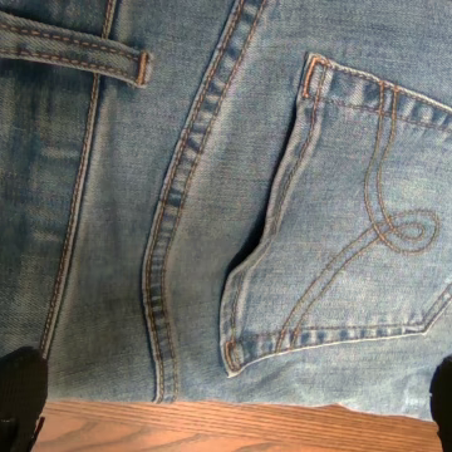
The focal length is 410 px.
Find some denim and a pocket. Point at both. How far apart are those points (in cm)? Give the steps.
Denim: at (245, 156), depth ≈ 16.0 cm
Pocket: at (362, 263), depth ≈ 20.6 cm
Difference across the image ≈ 7.5 cm
Depth difference = 20.6 − 16.0 = 4.6 cm
Distance = √(difference across the image² + depth difference²) = √(7.5² + 4.6²) = 8.8 cm
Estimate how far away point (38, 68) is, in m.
0.13
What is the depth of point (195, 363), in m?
0.19
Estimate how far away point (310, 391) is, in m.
0.22
